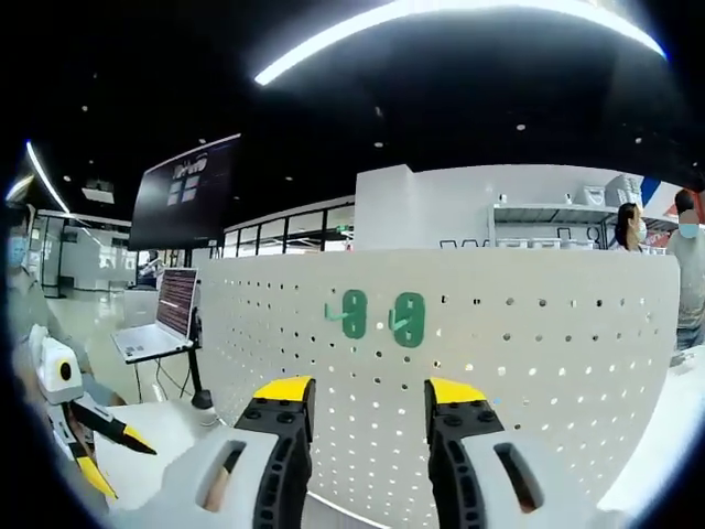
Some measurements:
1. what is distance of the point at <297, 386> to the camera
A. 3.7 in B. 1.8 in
A.
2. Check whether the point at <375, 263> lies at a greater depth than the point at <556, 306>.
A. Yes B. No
A.
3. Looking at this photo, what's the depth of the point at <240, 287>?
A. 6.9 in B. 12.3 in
B.
